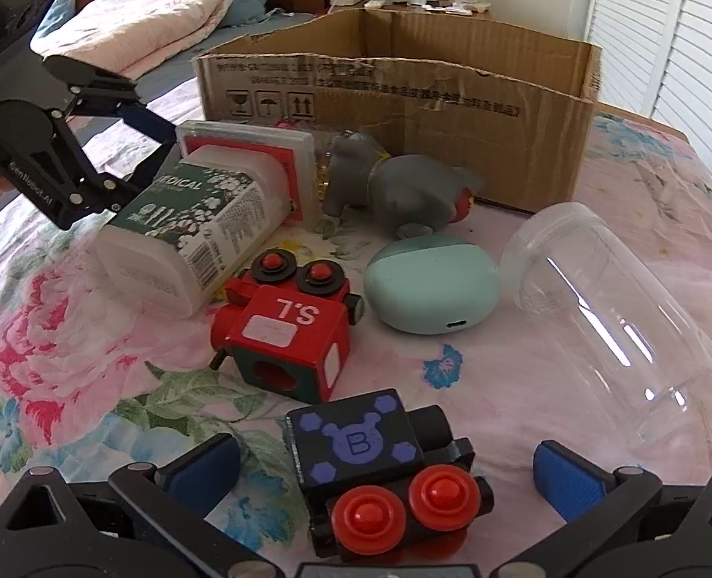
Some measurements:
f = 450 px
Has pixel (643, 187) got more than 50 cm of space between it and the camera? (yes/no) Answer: No.
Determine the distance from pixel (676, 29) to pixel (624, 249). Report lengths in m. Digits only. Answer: 0.726
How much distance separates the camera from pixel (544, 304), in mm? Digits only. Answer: 183
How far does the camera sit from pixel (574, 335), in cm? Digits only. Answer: 18.2
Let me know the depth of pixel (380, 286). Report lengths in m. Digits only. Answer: 0.186
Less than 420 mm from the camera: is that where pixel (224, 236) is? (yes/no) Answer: Yes.
